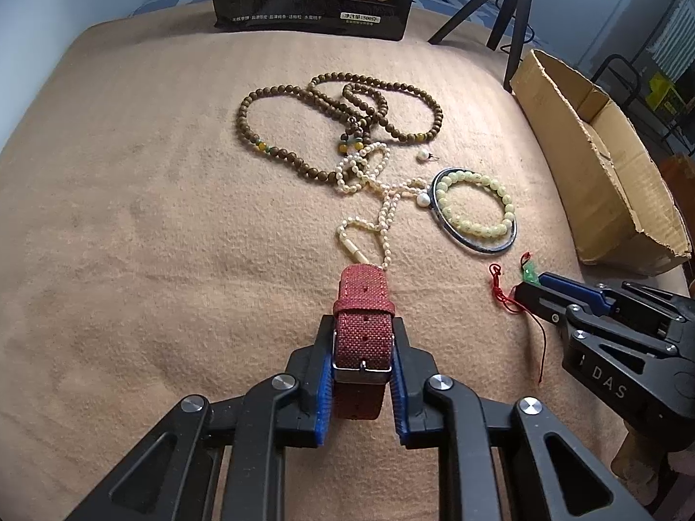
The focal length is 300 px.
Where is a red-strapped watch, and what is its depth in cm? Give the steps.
Pixel: (362, 358)
Endpoints: (334, 341), (393, 342)
Size in pixels = sqrt((393 - 334)**2 + (342 - 341)**2) = 59 px
True size ~ 1.9 cm
Depth = focal length * true size / size in pixels = 300 * 1.9 / 59 = 9.7 cm
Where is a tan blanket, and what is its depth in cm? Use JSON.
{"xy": [147, 262], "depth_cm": 14.0}
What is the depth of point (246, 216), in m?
0.16
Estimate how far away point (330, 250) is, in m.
0.16
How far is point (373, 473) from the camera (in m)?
0.12
